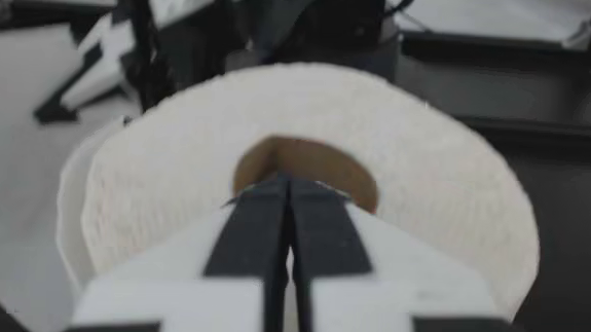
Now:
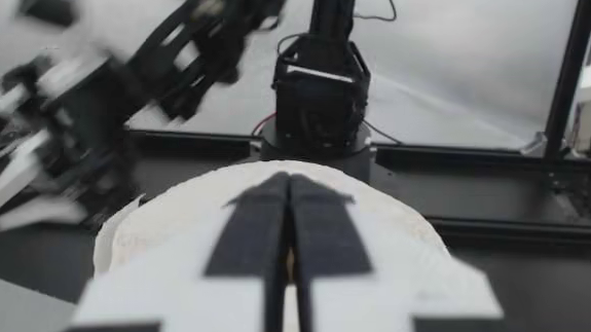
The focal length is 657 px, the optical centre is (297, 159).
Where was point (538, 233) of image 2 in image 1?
[577, 137]
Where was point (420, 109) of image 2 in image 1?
out of view
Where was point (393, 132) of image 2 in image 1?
[422, 17]
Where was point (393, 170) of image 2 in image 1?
[420, 60]
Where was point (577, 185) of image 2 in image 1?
out of view
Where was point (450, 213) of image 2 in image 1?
[482, 111]
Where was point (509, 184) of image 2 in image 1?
[547, 80]
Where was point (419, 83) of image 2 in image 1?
out of view
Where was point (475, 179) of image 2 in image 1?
[510, 73]
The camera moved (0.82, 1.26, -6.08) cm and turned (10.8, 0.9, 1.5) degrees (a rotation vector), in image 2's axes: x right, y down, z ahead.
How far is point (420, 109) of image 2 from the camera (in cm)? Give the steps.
Match in image 1: out of view, so can't triangulate
Depth ≈ 89.4 cm
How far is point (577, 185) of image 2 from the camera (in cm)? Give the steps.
Match in image 1: out of view, so can't triangulate
Depth ≈ 78.1 cm
